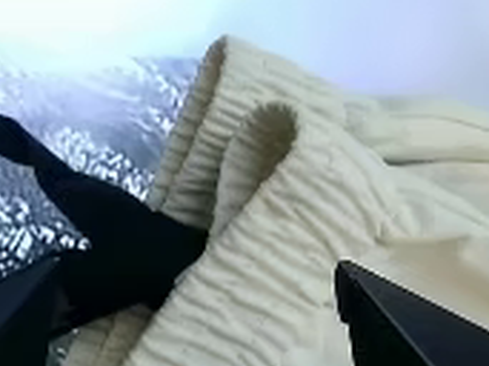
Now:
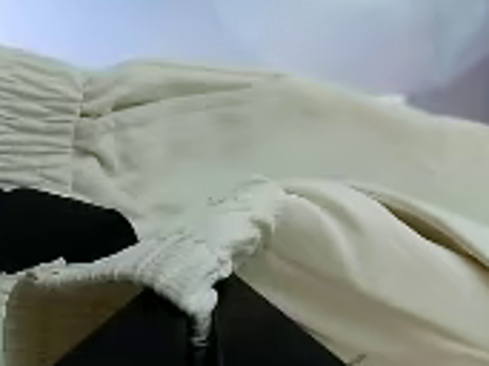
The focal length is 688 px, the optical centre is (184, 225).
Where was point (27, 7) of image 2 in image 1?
out of view
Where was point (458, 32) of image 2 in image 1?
out of view
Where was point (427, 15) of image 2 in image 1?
out of view
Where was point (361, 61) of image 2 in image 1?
out of view
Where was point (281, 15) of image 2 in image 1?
out of view
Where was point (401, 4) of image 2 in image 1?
out of view
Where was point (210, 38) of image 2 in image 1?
out of view
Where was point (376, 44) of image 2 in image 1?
out of view
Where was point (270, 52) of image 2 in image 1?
out of view
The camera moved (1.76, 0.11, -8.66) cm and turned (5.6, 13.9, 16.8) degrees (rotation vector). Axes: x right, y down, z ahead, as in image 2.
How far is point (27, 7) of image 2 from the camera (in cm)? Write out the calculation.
In image 1: out of view, so can't triangulate
Estimated depth ≈ 35.9 cm
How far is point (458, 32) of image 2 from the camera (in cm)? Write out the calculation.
In image 1: out of view, so can't triangulate
Estimated depth ≈ 53.7 cm
